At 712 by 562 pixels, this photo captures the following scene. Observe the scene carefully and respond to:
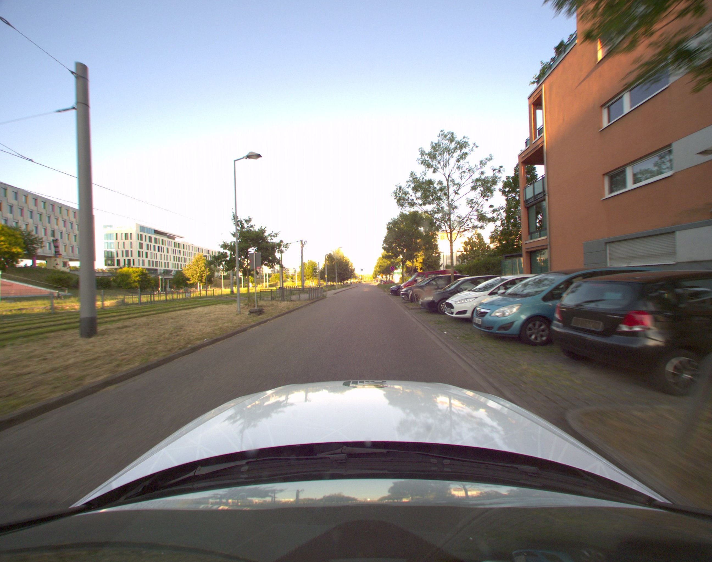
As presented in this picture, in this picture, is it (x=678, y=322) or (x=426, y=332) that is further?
(x=426, y=332)

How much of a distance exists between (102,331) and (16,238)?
68804 mm

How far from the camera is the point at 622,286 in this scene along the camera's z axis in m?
3.62

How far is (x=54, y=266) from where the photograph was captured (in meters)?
58.8

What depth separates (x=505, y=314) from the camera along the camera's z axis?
5.81 metres

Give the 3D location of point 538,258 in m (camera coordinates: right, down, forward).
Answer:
(10.95, -1.28, 16.40)

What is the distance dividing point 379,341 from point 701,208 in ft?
33.5

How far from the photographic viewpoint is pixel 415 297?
1387cm

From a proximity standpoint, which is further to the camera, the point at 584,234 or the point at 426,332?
the point at 584,234

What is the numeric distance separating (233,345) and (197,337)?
1.21 m

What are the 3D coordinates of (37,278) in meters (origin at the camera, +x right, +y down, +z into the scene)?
(-62.84, -0.13, 51.70)

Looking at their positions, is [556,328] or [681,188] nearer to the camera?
[556,328]

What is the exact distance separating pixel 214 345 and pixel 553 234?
16.2m

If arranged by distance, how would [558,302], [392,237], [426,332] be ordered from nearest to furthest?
[558,302], [426,332], [392,237]

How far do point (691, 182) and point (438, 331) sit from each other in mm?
8881

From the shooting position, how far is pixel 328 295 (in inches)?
1067

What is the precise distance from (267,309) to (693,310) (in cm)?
1413

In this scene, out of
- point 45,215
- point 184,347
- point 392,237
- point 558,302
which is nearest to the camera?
point 558,302

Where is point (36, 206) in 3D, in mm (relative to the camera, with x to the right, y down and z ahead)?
(-88368, -19610, 72652)

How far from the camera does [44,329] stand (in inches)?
338

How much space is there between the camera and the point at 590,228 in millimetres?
11758

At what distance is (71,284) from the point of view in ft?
181

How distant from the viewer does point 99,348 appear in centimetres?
611
